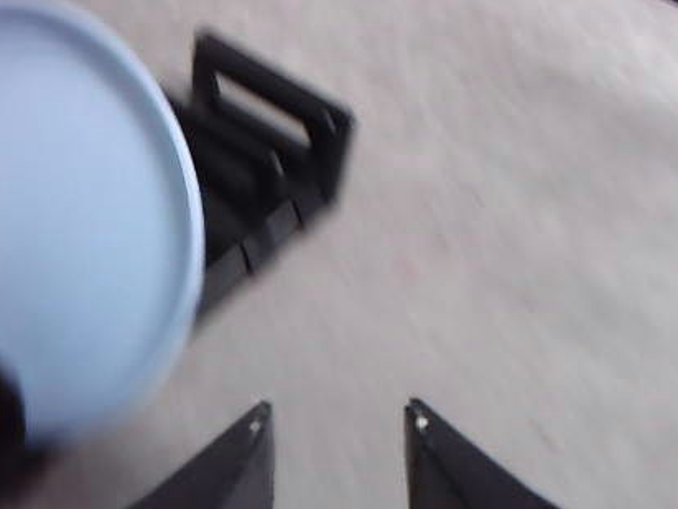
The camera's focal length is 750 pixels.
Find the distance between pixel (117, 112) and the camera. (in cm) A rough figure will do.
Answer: The camera is 32 centimetres from pixel (117, 112).
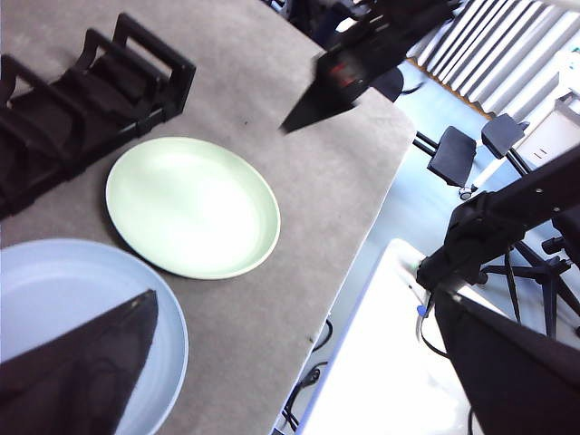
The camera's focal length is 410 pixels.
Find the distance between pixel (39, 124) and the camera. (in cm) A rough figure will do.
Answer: The camera is 45 centimetres from pixel (39, 124).
